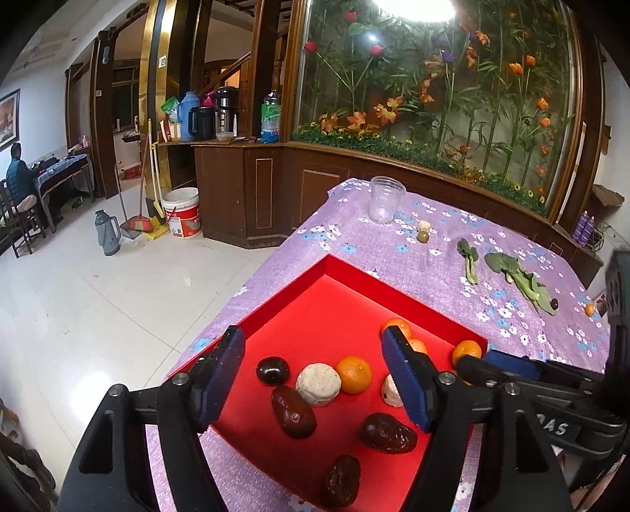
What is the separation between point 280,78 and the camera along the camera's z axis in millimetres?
1212

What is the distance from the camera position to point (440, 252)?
1.402ft

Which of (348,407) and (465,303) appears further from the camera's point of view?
(465,303)

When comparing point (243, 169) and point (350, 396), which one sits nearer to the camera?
point (350, 396)

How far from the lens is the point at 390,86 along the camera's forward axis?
3.307ft

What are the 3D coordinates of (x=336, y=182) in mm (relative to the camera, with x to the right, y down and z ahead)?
(128, -485, 1356)

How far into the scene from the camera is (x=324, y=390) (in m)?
0.171

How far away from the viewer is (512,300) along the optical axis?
332 millimetres

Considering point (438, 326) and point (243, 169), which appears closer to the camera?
point (438, 326)

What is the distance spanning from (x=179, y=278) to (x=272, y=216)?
29.33 inches

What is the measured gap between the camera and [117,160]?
267.2 cm

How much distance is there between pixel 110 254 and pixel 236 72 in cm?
174.2

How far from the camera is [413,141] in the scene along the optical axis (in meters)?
1.163

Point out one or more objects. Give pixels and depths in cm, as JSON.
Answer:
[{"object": "dark plum", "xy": [273, 371], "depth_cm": 18.5}, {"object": "tangerine", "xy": [354, 374], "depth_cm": 18.7}, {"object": "round cake", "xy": [317, 384], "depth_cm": 17.3}, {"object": "counter", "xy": [433, 260], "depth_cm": 40.2}]

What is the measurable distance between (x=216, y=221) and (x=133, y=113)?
13.435 ft

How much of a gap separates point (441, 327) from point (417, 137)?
126.6 centimetres

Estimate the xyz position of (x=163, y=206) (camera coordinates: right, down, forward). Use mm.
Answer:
(-1179, -455, 1589)

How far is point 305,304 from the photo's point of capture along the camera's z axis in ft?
0.910
